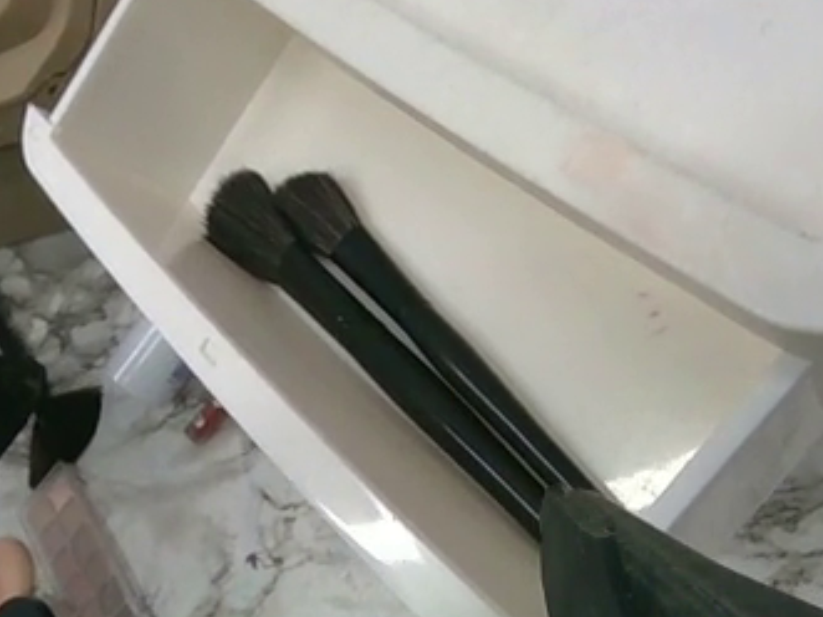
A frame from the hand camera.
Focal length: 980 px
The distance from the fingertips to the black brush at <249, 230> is 195 millimeters.
